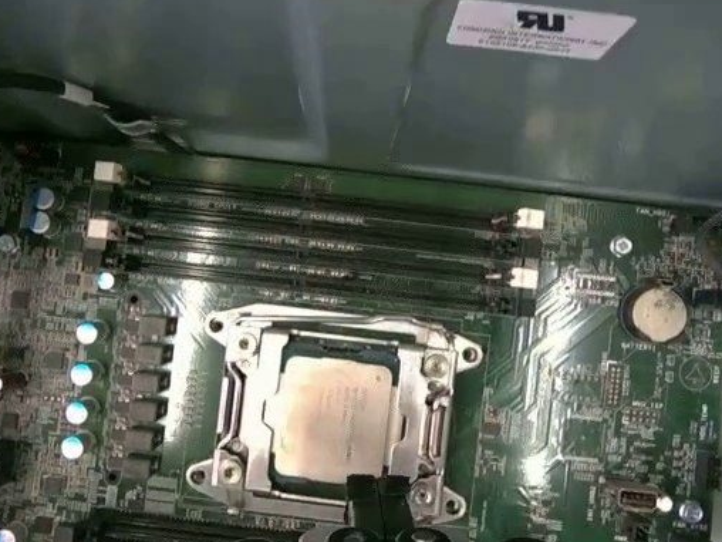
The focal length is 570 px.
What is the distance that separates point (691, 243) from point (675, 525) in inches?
4.10

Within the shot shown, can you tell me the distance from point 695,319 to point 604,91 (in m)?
0.126

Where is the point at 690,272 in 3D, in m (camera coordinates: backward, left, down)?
(-0.213, -0.122, 0.001)

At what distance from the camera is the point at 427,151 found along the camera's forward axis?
18.7 centimetres

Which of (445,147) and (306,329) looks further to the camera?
(306,329)

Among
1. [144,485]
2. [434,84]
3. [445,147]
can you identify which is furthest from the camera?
[144,485]

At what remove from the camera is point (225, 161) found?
210 millimetres

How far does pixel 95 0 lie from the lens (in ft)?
0.368

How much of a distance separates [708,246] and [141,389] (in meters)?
0.213

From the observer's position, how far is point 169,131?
0.658 ft

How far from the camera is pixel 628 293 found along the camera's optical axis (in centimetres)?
21.2

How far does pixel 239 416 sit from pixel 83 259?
0.083 m

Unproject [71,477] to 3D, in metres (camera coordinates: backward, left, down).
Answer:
(-0.201, 0.107, 0.076)

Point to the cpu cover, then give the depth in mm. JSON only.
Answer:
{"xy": [333, 330], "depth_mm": 205}

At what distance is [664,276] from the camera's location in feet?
0.693

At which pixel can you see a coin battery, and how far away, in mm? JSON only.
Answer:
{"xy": [657, 312], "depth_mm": 206}

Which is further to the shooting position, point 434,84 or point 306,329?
point 306,329

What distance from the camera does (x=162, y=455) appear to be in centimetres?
20.2

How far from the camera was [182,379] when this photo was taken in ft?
0.670
